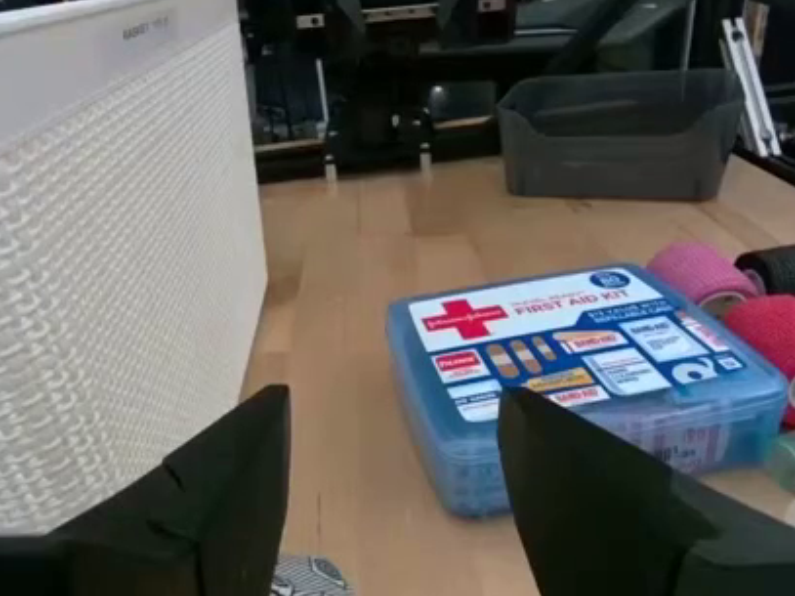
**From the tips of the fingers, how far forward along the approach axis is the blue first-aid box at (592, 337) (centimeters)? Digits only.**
20.1

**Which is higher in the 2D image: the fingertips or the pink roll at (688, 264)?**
the pink roll at (688, 264)

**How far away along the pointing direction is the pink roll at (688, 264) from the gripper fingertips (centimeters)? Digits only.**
26.4

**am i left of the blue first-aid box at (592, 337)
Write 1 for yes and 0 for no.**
1

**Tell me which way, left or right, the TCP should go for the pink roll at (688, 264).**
right

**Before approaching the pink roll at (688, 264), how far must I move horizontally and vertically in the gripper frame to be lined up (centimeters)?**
20.1 to the right and 5.0 down

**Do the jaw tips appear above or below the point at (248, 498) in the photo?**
above

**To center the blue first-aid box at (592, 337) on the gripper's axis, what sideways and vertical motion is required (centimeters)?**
12.2 to the right and 7.0 down

